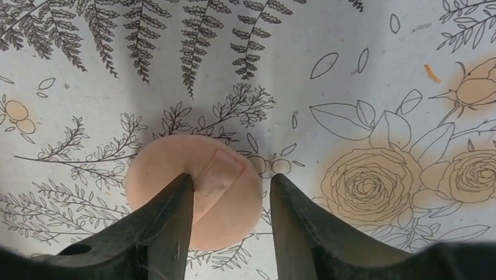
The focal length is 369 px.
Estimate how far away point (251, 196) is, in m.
0.152
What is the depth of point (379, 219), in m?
0.161
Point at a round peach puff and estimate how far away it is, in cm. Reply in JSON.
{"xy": [155, 172], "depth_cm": 15.5}
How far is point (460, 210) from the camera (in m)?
0.154
